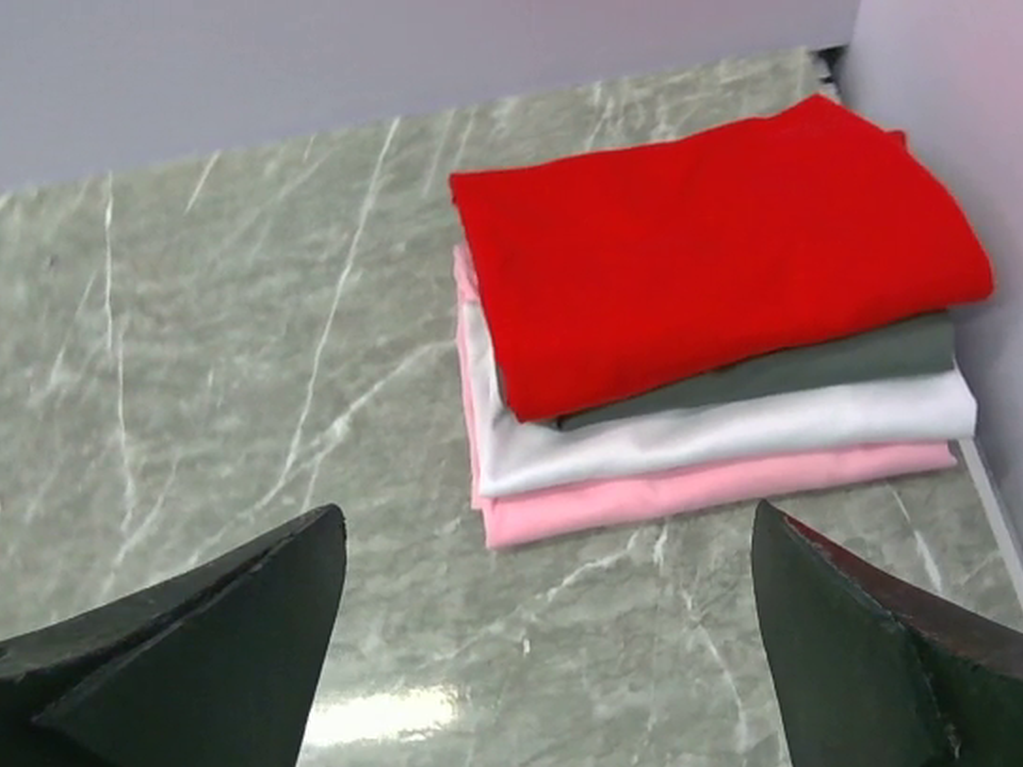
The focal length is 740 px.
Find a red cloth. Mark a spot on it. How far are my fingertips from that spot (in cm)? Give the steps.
Where the fingertips would meet: pixel (543, 525), depth ≈ 14.9 cm
Red cloth: pixel (737, 240), depth ≈ 40.1 cm
Forward = object depth − fingertip depth = 40.1 − 14.9 = 25.2 cm
Right of the fingertips ≈ 9.6 cm
Down from the fingertips ≈ -12.3 cm
Total distance = √(forward² + right² + down²) = √(25.2² + 9.6² + (-12.3)²) = 29.6 cm
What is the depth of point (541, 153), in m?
0.555
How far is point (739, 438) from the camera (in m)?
0.398
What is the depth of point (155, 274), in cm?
54.8
